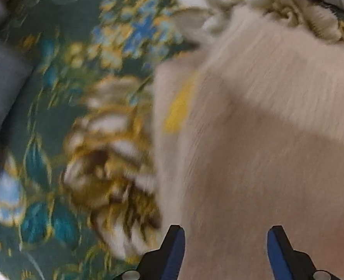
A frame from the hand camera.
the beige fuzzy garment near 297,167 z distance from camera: 5.4 inches
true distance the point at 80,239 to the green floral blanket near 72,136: 4.2 inches
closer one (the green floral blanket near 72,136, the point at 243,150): the point at 243,150
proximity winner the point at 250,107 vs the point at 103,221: the point at 250,107
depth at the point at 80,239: 8.9 inches
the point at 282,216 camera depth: 5.3 inches
